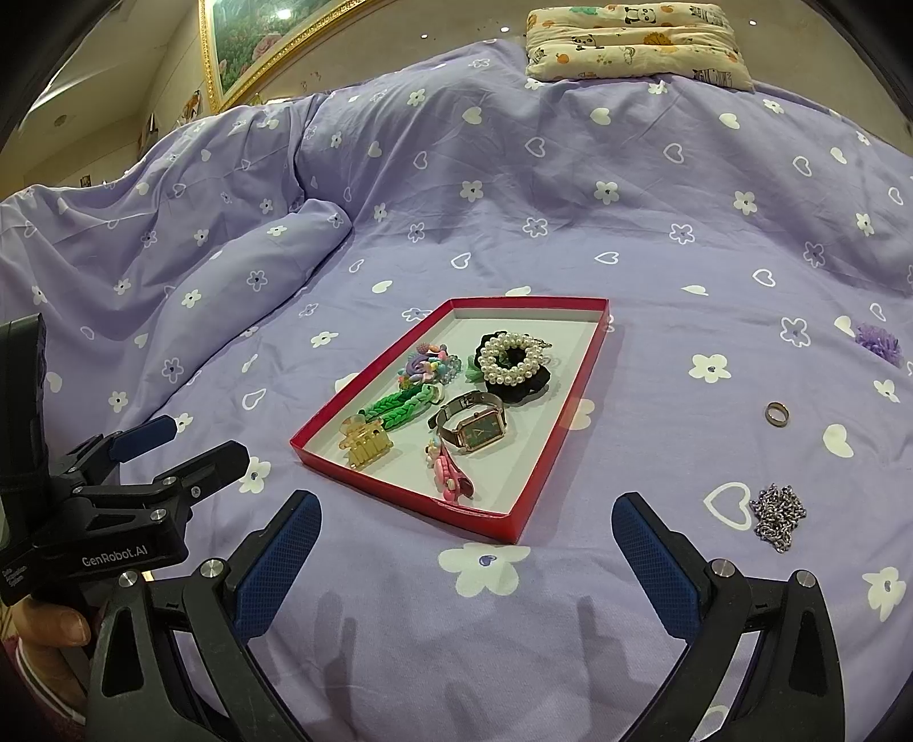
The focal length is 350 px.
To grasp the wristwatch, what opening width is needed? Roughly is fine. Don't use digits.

fifty-three millimetres

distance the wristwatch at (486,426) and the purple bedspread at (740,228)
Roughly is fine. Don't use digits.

five hundred twenty-two millimetres

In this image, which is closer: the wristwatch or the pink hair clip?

the pink hair clip

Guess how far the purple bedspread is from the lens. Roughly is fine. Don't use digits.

three hundred eighty millimetres

